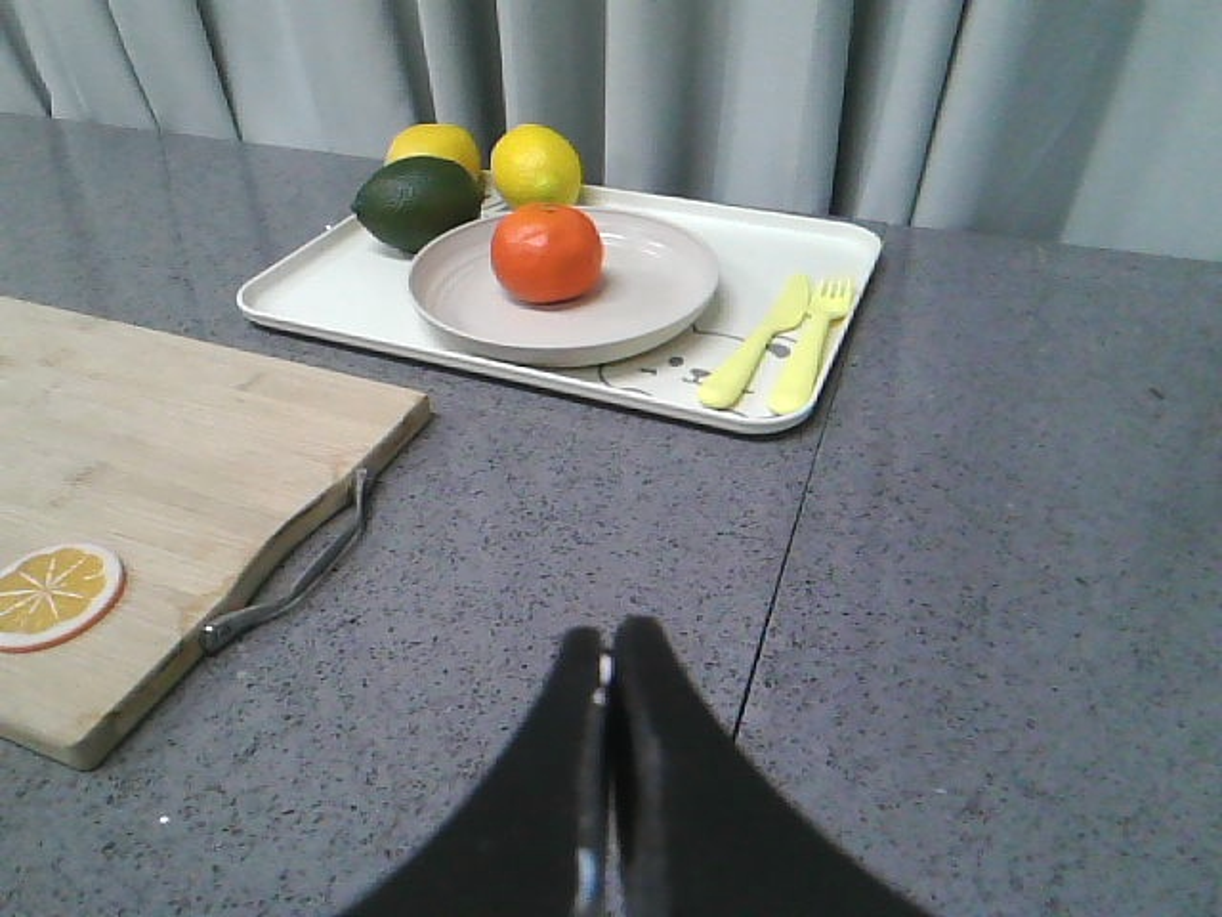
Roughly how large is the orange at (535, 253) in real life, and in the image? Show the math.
Actual size ≈ 6.9 cm
Edge pixels: (491, 253), (602, 253)
Apparent size = 602 − 491 = 111 px
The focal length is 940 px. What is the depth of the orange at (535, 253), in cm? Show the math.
Depth = focal length × actual size / apparent size = 940 × 6.9 / 111 = 58.4 cm
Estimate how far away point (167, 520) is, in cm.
43.0
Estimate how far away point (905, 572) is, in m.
0.42
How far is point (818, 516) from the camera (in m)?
0.45
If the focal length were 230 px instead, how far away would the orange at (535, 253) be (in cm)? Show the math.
Depth = focal length × actual size / apparent size = 230 × 6.9 / 111 = 14.3 cm
